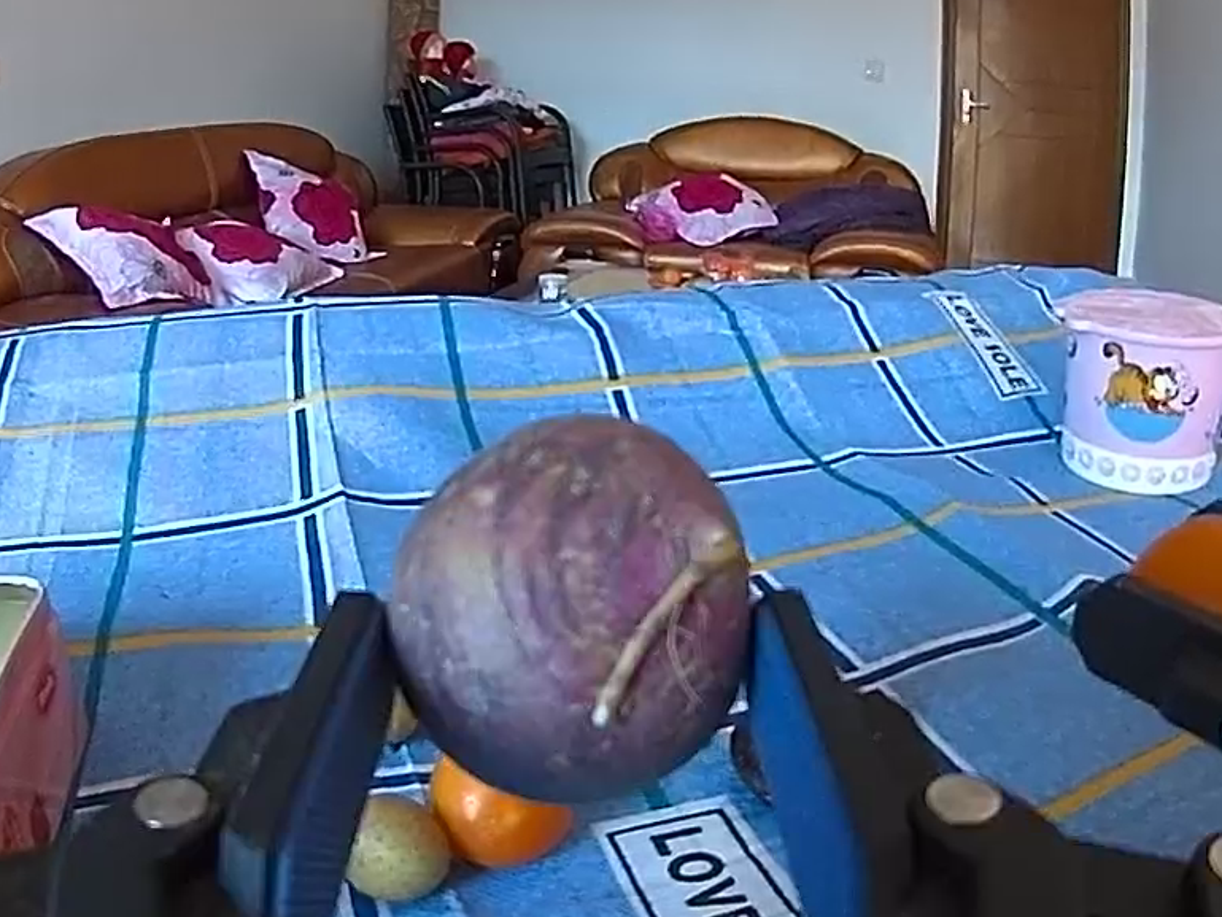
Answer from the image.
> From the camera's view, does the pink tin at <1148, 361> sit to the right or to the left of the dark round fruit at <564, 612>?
right
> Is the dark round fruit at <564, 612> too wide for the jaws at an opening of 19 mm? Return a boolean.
true
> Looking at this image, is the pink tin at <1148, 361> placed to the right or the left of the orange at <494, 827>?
right
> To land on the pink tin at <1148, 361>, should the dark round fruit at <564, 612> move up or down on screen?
up
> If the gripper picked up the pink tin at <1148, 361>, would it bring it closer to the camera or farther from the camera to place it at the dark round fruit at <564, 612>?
closer
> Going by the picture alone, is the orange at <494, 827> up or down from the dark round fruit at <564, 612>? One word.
down
